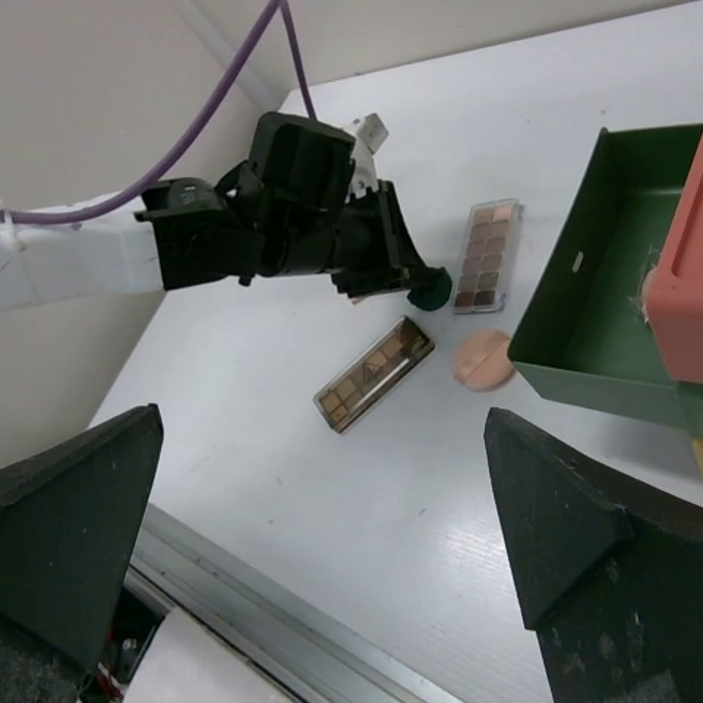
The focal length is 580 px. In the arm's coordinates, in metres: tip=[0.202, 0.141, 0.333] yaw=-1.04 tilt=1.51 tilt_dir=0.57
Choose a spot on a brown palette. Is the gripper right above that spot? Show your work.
Brown palette: pixel (374, 371)
Where the gripper would land: (610, 625)
Error right in the picture ≈ -0.160 m
Error up in the picture ≈ 0.246 m
Picture right, in the arm's axes = (cos(yaw), sin(yaw)) = (cos(-1.04), sin(-1.04)) = (0.506, -0.862)
Picture up, in the arm's axes = (-sin(yaw), cos(yaw)) = (0.862, 0.506)
Move = error right × picture right + error up × picture up = -0.160 × (0.506, -0.862) + 0.246 × (0.862, 0.506) = (0.131, 0.262) m
Target = tip + move = (0.202, 0.141) + (0.131, 0.262) = (0.333, 0.403) m
Length of the move = √(0.131² + 0.262²) = 0.293 m
Lined up (within 0.02 m)? 0.293 ≥ 0.02, so no
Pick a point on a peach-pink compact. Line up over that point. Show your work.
Peach-pink compact: pixel (482, 358)
Where the gripper would land: (610, 625)
Error right in the picture ≈ -0.049 m
Error up in the picture ≈ 0.219 m
Picture right, in the arm's axes = (cos(yaw), sin(yaw)) = (cos(-1.04), sin(-1.04)) = (0.506, -0.862)
Picture up, in the arm's axes = (-sin(yaw), cos(yaw)) = (0.862, 0.506)
Move = error right × picture right + error up × picture up = -0.049 × (0.506, -0.862) + 0.219 × (0.862, 0.506) = (0.164, 0.153) m
Target = tip + move = (0.202, 0.141) + (0.164, 0.153) = (0.366, 0.294) m
Length of the move = √(0.164² + 0.153²) = 0.224 m
Already lined up (within 0.02 m)? 0.224 ≥ 0.02, so no
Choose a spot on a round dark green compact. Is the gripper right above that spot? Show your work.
Round dark green compact: pixel (431, 298)
Where the gripper would land: (610, 625)
Error right in the picture ≈ -0.089 m
Error up in the picture ≈ 0.305 m
Picture right, in the arm's axes = (cos(yaw), sin(yaw)) = (cos(-1.04), sin(-1.04)) = (0.506, -0.862)
Picture up, in the arm's axes = (-sin(yaw), cos(yaw)) = (0.862, 0.506)
Move = error right × picture right + error up × picture up = -0.089 × (0.506, -0.862) + 0.305 × (0.862, 0.506) = (0.218, 0.231) m
Target = tip + move = (0.202, 0.141) + (0.218, 0.231) = (0.420, 0.372) m
Length of the move = √(0.218² + 0.231²) = 0.318 m
Lined up (within 0.02 m)? 0.318 ≥ 0.02, so no
